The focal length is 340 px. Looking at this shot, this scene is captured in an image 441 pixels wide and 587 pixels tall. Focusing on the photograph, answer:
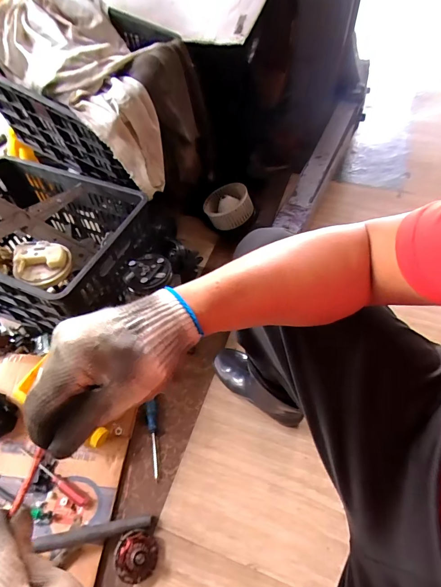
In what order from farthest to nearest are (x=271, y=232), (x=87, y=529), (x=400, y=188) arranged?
(x=400, y=188), (x=87, y=529), (x=271, y=232)

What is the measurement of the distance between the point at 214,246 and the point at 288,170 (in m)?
0.584

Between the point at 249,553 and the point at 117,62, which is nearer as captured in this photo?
the point at 249,553

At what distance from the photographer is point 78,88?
2.603 feet

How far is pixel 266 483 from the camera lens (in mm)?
716

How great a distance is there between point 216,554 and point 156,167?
87.4 cm

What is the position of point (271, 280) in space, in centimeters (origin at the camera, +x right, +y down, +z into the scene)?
(4.5, -1.1, 30.0)

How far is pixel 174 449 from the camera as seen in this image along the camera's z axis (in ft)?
2.522

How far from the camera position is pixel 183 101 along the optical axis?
0.846m

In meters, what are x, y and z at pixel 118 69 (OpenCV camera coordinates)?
(-0.236, -0.516, 0.789)

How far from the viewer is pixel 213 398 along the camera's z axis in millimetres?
834

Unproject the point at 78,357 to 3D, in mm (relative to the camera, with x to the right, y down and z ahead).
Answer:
(-91, 41, 219)

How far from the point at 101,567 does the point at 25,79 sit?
1.108 metres

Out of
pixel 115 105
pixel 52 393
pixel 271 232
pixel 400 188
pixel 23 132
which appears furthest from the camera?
pixel 400 188

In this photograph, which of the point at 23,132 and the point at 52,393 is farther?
the point at 23,132

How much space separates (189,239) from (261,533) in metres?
0.838

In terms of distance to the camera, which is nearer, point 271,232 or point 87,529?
point 271,232

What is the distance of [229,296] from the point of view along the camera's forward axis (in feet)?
0.940

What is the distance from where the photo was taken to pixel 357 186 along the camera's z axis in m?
1.370

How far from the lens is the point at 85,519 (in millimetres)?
682

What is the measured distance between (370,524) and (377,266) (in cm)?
28.4

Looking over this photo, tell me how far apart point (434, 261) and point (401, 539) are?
11.74 inches

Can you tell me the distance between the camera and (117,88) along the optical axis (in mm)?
775
